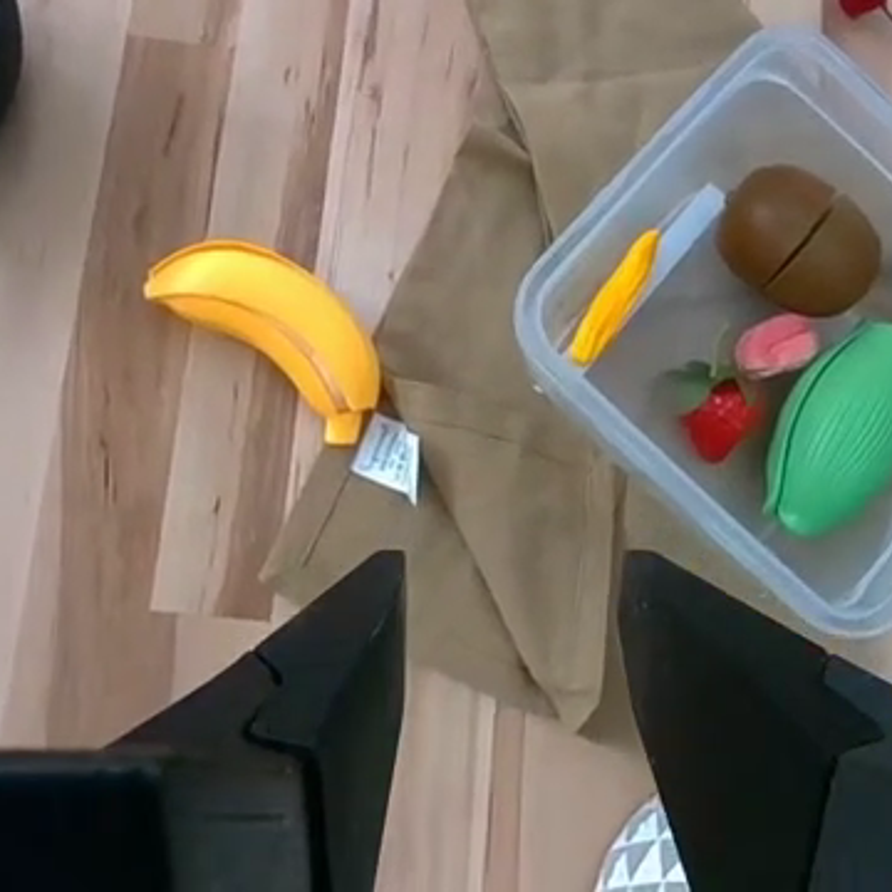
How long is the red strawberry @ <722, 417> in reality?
~3.8 cm
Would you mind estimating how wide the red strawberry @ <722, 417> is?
~2.6 cm
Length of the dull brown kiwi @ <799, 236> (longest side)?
~6.6 cm
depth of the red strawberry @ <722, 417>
~31.0 cm
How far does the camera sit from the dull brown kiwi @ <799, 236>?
~30.8 cm
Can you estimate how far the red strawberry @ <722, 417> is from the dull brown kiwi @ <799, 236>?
~7.5 cm
